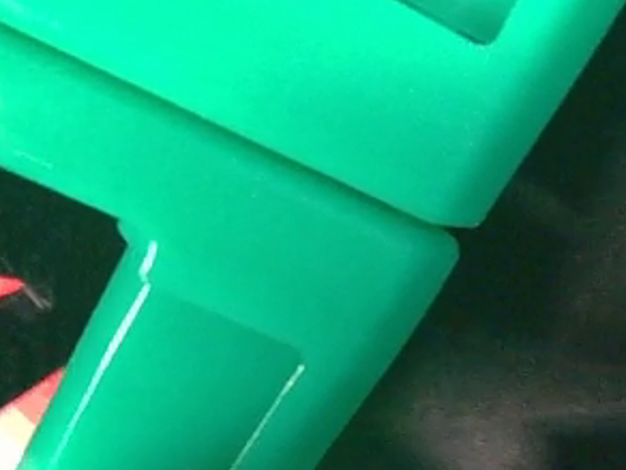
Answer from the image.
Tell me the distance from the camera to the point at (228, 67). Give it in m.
Around 0.069 metres.
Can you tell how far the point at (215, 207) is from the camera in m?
Around 0.075 metres.
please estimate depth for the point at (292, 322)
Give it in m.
Around 0.081 metres.
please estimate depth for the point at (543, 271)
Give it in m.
Around 0.103 metres.
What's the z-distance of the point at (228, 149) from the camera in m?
Around 0.074 metres.
